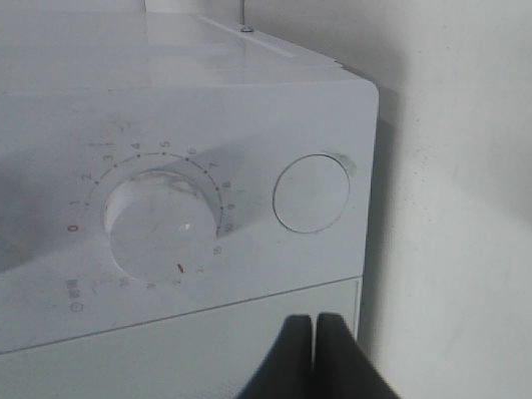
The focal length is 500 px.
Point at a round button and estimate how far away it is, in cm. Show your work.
Location: (311, 193)
Edge pixels: (311, 154), (311, 233)
Size in pixels = 233 - 154 = 79 px
Actual size ≈ 3.5 cm
Distance from the camera = focal length · actual size / size in pixels = 500 · 3.5 / 79 = 22.2 cm
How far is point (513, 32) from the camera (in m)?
0.159
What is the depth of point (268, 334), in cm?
23.2
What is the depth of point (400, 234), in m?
0.235
